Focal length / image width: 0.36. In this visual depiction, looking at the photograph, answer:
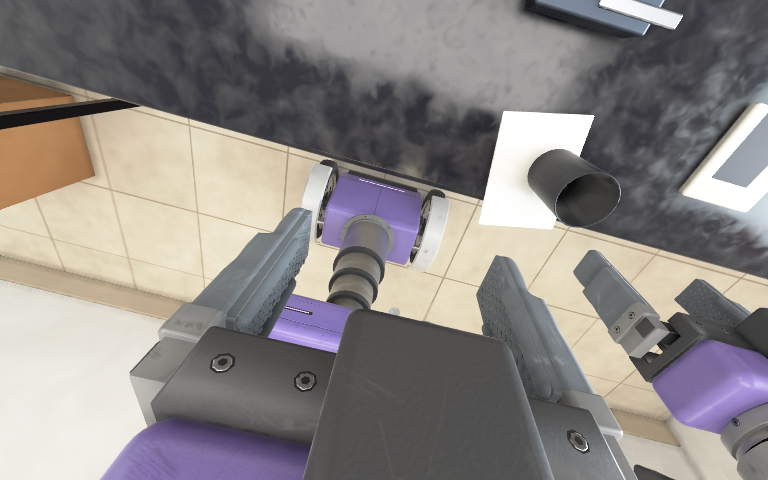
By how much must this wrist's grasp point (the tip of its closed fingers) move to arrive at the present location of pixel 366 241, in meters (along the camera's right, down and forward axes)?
(-0.063, -0.003, 0.779)

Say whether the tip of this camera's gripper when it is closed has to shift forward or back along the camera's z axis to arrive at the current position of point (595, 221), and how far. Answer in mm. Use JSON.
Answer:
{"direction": "forward", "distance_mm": 306}

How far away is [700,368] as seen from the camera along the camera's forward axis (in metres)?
0.172

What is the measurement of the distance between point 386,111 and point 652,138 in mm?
462

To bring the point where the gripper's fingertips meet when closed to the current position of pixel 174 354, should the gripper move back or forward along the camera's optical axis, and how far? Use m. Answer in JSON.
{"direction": "back", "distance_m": 0.085}

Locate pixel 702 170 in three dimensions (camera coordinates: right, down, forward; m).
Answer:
(0.553, -0.121, 0.519)

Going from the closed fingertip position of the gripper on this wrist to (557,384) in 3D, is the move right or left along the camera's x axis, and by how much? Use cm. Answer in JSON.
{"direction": "right", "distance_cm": 4.5}

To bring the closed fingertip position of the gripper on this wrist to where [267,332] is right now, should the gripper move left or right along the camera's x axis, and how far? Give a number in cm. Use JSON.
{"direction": "left", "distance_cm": 5.1}

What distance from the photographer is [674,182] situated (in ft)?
1.800

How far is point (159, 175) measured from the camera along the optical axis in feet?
4.840

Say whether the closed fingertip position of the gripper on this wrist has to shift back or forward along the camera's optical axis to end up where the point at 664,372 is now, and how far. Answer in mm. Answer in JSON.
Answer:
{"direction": "forward", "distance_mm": 33}

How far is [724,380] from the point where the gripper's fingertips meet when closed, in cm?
18.7

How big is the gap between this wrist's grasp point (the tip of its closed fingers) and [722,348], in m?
0.191

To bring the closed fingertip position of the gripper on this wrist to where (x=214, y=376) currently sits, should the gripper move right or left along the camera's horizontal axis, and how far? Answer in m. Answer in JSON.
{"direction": "left", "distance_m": 0.042}

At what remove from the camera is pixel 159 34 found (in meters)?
0.507

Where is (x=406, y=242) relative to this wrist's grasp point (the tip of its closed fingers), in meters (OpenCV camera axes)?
(0.075, 0.001, 0.945)

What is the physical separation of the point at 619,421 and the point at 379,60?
2.621 metres

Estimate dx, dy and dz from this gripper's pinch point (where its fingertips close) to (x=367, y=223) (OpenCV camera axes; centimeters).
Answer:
(-6.5, -6.5, 87.8)

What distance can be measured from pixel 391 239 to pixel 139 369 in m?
1.030

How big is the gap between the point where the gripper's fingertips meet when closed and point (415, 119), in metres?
0.443
